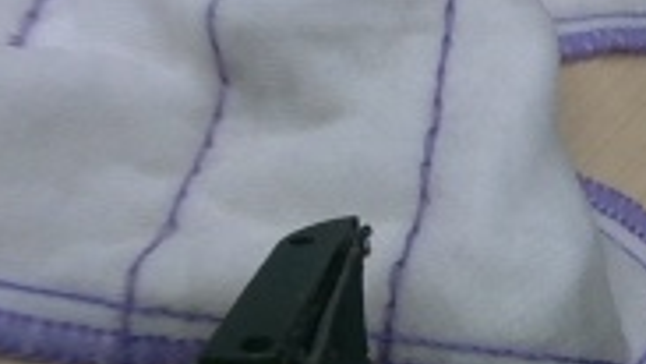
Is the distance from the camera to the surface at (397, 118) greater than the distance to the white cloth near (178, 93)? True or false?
False.
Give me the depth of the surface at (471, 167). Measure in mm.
123 millimetres.
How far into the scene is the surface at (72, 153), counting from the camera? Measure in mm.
155 millimetres.
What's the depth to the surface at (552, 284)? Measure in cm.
11.8 centimetres.
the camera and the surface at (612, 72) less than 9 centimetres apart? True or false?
False.
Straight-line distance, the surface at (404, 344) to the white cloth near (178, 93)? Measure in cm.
8.0 centimetres.
